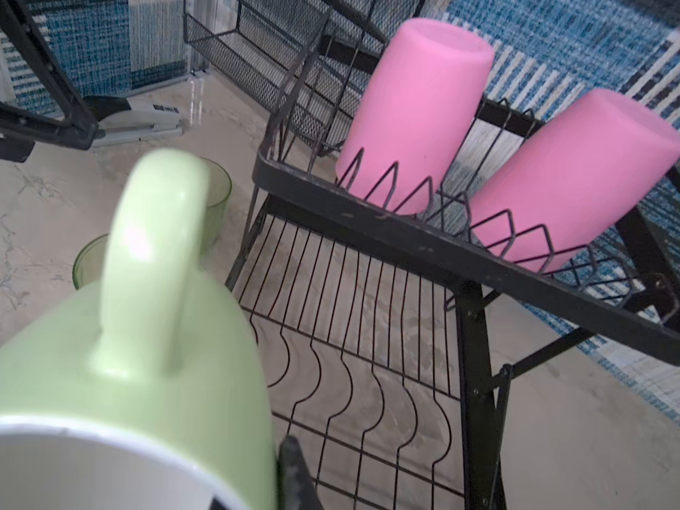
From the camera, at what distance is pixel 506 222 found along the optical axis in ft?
0.980

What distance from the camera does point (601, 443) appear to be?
1.688 ft

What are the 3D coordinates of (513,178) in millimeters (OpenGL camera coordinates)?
(118, 51, -293)

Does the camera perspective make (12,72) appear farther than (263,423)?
Yes

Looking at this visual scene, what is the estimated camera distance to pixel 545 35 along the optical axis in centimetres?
49.1

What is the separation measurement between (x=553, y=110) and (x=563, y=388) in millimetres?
330

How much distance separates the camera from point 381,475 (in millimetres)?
367

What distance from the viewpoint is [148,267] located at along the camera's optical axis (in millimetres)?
60

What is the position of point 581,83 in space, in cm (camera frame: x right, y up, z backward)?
(27.2, 18.6, -49.8)

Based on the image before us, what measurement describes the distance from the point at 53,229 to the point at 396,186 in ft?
1.306

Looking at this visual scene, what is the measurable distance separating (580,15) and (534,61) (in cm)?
5.4

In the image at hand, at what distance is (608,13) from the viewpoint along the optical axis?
1.503 ft

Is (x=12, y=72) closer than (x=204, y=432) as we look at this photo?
No

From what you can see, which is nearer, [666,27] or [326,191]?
[326,191]

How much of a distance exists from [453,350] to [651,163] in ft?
0.949

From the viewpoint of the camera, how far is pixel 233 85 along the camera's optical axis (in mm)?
723

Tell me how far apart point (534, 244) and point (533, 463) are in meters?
0.284

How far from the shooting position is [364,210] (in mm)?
216

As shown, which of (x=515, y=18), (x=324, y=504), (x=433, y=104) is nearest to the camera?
(x=433, y=104)

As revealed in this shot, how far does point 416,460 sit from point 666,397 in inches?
16.62

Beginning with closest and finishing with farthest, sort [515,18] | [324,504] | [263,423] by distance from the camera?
1. [263,423]
2. [324,504]
3. [515,18]

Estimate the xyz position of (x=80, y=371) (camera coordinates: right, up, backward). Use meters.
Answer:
(-0.048, -0.020, -0.060)

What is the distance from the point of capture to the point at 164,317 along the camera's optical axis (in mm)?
64
